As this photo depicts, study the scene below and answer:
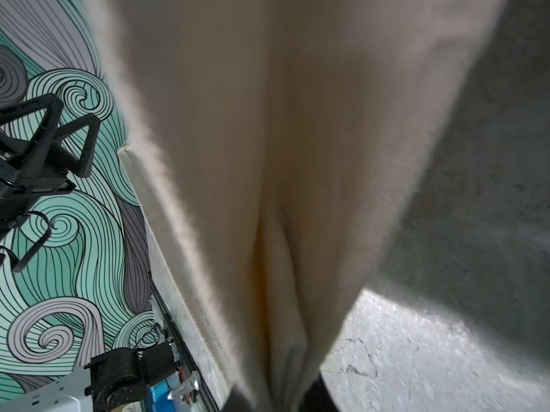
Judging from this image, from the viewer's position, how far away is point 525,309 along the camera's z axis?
0.243ft

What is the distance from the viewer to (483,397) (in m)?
0.086

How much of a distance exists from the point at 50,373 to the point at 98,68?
76.0 centimetres

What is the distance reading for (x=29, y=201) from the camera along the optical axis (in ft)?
0.867

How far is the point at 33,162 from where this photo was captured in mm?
238

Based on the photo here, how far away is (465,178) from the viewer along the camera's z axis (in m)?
0.080

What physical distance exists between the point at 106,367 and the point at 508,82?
59.8 centimetres

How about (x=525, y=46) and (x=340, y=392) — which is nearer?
(x=525, y=46)

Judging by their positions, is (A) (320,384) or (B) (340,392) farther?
(B) (340,392)

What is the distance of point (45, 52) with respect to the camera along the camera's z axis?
0.529 meters

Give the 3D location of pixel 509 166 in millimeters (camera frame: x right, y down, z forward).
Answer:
(72, -11, 72)

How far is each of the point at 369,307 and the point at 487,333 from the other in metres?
0.045

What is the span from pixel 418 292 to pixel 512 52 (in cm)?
8.2

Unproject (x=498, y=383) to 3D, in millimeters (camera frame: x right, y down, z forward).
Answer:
(78, 58, 82)

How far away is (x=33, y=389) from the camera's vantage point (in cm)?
60.0

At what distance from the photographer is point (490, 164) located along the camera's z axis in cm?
7.5

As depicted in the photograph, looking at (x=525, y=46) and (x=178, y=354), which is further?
(x=178, y=354)
